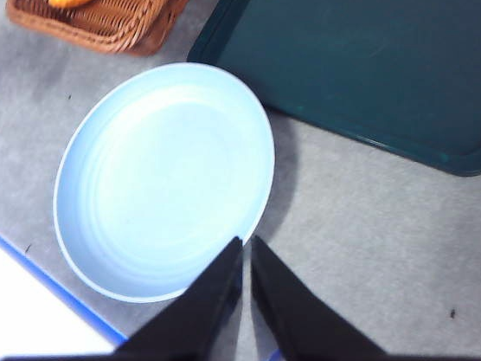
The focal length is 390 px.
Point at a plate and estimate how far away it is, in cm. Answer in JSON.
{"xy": [164, 182], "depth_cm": 33.4}
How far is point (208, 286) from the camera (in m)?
0.087
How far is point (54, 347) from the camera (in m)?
0.313
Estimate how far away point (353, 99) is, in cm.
30.0
